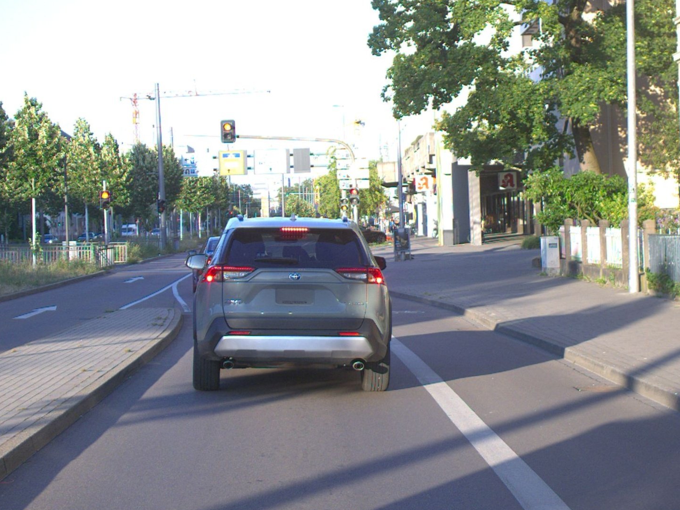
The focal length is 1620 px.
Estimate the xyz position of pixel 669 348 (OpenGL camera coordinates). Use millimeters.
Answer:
(3861, -1091, -19042)

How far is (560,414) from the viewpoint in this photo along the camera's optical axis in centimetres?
1405

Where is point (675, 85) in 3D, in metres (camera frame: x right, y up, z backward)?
(10.21, 5.15, -49.52)

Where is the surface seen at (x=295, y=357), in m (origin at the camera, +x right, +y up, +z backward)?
(-0.38, -0.88, -14.08)

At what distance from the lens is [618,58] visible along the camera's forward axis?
1773 inches

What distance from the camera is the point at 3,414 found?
1280cm

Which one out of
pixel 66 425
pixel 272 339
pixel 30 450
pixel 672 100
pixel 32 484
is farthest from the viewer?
pixel 672 100

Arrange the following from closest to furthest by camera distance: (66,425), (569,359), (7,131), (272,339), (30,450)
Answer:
(30,450) → (66,425) → (272,339) → (569,359) → (7,131)

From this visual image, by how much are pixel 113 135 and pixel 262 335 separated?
63.3 meters

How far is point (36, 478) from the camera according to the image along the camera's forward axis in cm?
993

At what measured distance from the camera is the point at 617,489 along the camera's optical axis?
979 centimetres

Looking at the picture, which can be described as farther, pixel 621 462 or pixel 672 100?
pixel 672 100

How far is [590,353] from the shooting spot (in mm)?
19343

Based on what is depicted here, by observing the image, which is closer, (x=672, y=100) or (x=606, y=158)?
(x=606, y=158)

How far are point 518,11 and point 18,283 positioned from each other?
14593 mm

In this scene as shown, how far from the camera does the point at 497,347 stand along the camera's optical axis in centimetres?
2199

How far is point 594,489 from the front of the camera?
32.0 feet

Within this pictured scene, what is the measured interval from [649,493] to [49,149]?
47.9 meters

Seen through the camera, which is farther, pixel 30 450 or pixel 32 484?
pixel 30 450

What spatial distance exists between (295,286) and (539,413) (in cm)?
238

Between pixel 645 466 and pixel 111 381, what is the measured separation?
20.5ft

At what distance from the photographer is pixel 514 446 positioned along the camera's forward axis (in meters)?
11.8

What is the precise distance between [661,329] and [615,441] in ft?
33.9
